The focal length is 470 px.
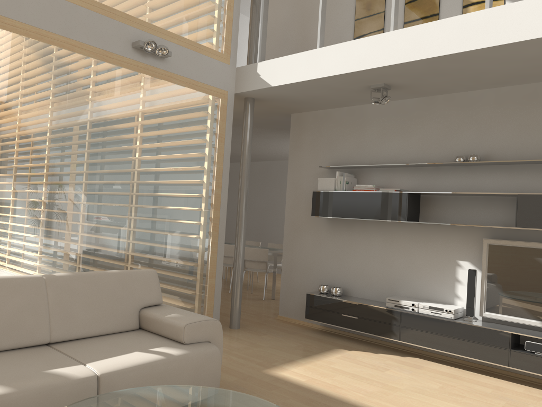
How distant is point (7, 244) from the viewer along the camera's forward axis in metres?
3.62

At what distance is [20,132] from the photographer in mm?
3666

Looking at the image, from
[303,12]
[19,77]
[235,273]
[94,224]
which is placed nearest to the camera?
[19,77]

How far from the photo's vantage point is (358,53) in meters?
4.31

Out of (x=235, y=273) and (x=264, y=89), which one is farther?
(x=235, y=273)

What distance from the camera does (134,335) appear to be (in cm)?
329

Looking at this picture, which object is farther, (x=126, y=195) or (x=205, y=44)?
(x=205, y=44)

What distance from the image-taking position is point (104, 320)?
127 inches

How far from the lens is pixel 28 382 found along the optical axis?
2.32 metres

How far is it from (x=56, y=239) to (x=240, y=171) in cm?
225

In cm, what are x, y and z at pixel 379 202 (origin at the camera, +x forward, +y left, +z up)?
(495, -115, 1)

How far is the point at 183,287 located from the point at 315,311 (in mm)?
1559

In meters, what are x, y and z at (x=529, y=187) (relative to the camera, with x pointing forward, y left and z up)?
(4.30, -2.37, 0.14)

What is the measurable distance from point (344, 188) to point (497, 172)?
1.58 m

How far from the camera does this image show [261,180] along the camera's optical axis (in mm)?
11695

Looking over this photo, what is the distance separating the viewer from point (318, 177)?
587 centimetres

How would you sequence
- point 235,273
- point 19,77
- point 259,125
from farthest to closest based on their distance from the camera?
point 259,125, point 235,273, point 19,77

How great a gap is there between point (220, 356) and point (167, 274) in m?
1.71

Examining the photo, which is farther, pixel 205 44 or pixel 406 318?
pixel 205 44

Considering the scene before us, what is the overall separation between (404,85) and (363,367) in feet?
8.96

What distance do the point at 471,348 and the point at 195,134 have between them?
3.39 m

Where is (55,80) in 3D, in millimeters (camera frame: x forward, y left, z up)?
(3858, 1768, 1012)

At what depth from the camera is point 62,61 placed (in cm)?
390
